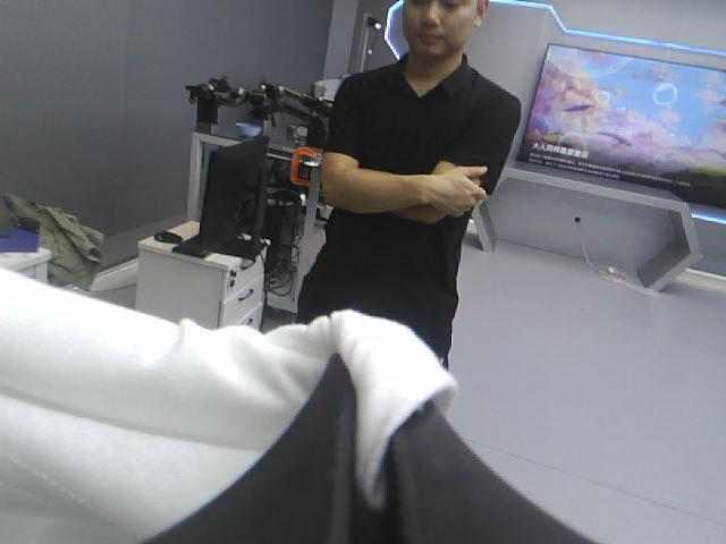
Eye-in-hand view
Q1. the depth at the spot at (418, 272) (m)?
A1. around 1.33 m

Q2. the depth at the spot at (712, 226) (m)?
A2. around 3.97 m

Q3. the depth at the spot at (260, 116) (m)?
A3. around 3.53 m

Q4. the depth at the spot at (523, 362) (m)?
A4. around 2.91 m

